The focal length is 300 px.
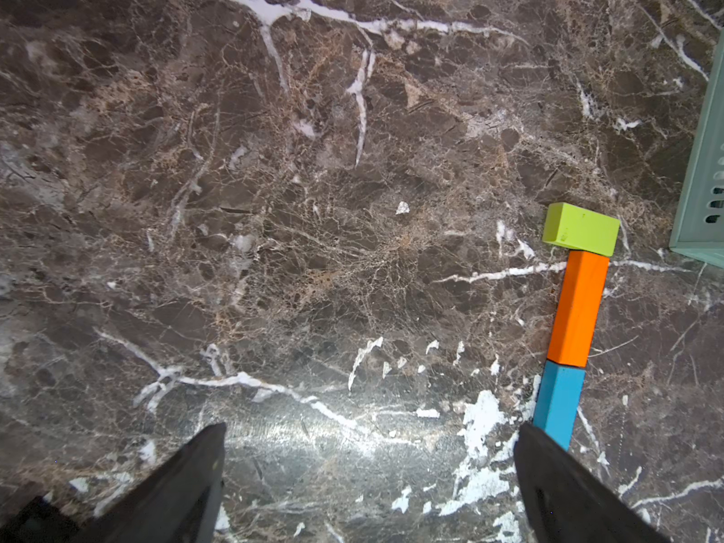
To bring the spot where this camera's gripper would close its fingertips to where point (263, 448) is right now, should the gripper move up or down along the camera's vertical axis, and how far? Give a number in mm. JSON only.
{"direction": "down", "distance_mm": 65}

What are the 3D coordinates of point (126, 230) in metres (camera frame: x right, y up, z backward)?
(-0.139, 0.023, -0.184)

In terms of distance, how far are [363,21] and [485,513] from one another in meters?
0.375

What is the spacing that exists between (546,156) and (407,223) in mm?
132

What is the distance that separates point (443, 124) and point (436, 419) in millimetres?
213

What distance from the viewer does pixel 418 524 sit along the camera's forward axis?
9.77 inches

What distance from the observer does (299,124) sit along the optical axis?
0.654 feet

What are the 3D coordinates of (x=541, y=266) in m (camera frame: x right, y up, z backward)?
(0.152, 0.004, -0.252)

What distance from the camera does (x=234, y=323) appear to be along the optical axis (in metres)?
0.202

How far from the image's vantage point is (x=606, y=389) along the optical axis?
0.282 metres

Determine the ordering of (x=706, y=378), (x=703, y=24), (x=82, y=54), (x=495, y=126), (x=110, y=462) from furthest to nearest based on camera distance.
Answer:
(x=706, y=378)
(x=703, y=24)
(x=495, y=126)
(x=110, y=462)
(x=82, y=54)

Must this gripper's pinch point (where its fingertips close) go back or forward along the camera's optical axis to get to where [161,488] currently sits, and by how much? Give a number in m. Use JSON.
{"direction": "back", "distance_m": 0.026}

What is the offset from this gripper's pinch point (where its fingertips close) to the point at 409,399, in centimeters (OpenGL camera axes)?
(3.4, -4.3, -14.1)

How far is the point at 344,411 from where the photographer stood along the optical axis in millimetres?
225

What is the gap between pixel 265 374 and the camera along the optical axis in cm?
21.0

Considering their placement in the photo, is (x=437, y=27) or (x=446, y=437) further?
(x=446, y=437)

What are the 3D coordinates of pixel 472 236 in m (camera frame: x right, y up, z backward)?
(0.087, 0.025, -0.235)

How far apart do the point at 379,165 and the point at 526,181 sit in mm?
124

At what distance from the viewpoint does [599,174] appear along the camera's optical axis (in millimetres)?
257

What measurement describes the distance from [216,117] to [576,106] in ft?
0.902

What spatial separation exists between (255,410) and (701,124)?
45.1 centimetres

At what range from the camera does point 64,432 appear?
187mm

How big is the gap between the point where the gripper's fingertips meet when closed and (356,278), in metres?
0.131

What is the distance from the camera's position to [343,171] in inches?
8.20

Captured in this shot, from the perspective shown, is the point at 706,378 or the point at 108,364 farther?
the point at 706,378

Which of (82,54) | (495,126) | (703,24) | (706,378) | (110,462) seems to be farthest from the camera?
(706,378)

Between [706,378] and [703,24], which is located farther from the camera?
[706,378]
